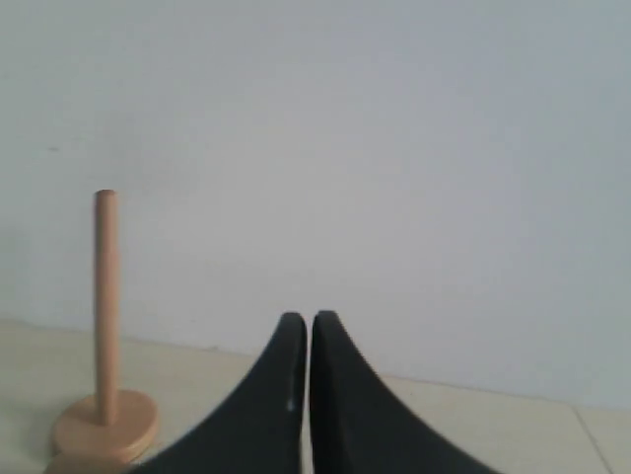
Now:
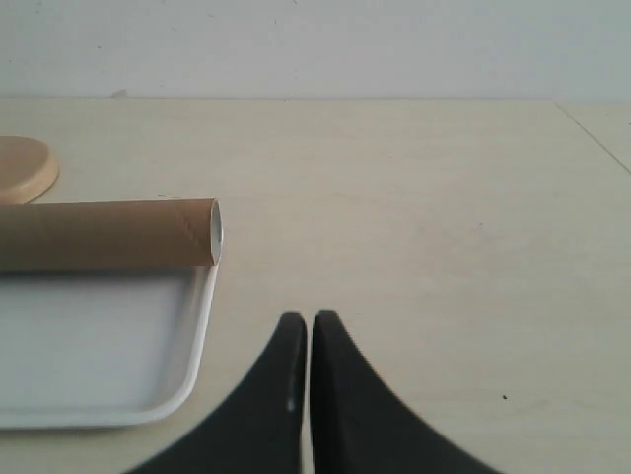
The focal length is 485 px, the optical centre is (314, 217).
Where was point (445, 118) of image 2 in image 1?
[484, 414]
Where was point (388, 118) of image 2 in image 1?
[435, 405]
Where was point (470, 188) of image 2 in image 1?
out of view
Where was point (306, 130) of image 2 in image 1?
hidden
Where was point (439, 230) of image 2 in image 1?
out of view
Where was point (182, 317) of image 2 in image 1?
out of view
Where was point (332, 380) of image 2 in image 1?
on the gripper
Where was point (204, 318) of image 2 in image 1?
out of view
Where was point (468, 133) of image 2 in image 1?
[503, 435]
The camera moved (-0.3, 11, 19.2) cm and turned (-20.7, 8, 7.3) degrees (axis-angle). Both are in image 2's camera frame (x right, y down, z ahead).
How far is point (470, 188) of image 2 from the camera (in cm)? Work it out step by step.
Match in image 1: out of view, so can't triangulate
Estimated depth ≈ 49.4 cm
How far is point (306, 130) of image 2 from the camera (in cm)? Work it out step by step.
Match in image 1: hidden, so can't triangulate
Estimated depth ≈ 59.2 cm
